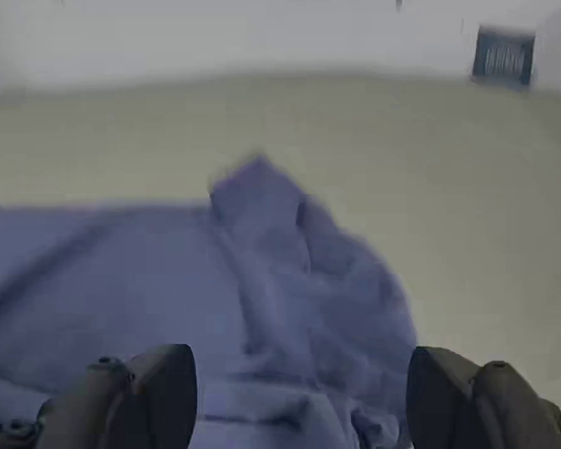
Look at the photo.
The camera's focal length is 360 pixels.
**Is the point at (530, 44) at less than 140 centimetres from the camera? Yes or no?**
yes

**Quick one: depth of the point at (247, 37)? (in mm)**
829 millimetres

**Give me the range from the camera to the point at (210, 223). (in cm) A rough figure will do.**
38 centimetres

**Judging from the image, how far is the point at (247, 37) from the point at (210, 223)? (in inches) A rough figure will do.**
26 inches

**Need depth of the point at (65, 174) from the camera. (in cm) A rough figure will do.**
52 centimetres

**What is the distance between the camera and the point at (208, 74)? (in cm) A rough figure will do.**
90 centimetres

